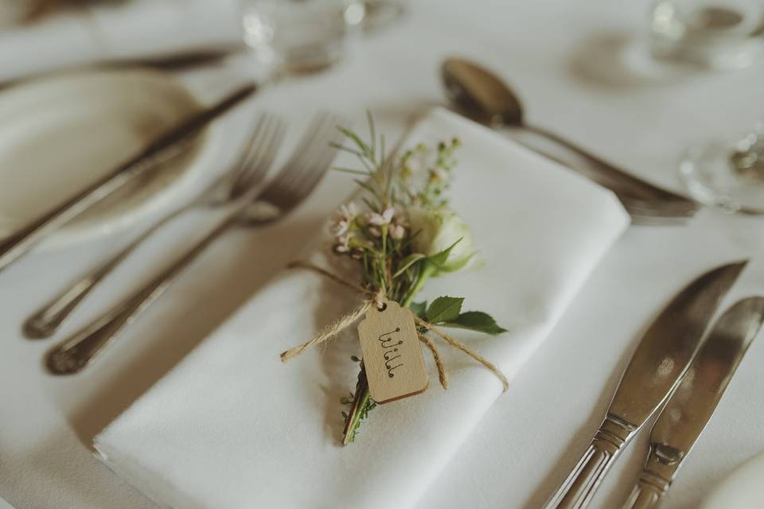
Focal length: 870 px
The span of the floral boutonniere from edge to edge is 7.5 cm.
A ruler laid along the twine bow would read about 9.8 cm.
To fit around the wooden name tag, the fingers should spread 2.2 cm.
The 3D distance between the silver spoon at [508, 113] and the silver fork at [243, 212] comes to 16.1 cm.
